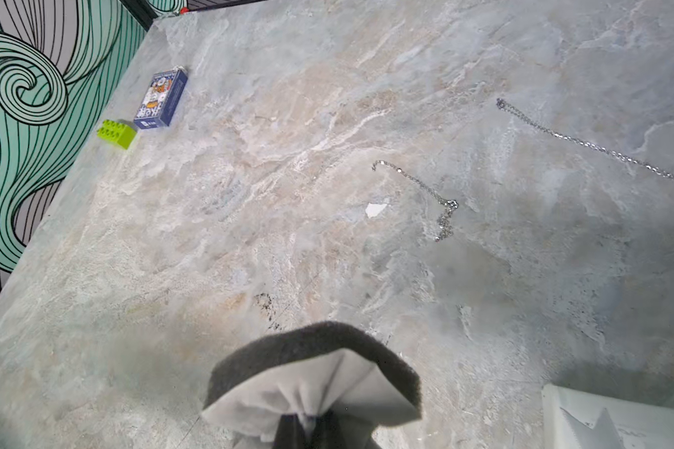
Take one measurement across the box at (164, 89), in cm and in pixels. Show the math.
True span ≈ 10.0 cm
Edges: (149, 128), (173, 69)
Span in pixels = sqrt((173 - 149)^2 + (128 - 69)^2) = 64 px
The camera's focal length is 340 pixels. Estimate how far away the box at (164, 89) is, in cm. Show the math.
Depth = focal length * true span / span in pixels = 340 * 10.0 / 64 = 53.1 cm
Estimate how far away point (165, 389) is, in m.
0.336
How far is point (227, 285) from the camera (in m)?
0.355
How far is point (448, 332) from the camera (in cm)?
26.1
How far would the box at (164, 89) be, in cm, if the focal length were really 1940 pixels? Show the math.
Depth = focal length * true span / span in pixels = 1940 * 10.0 / 64 = 303.1 cm
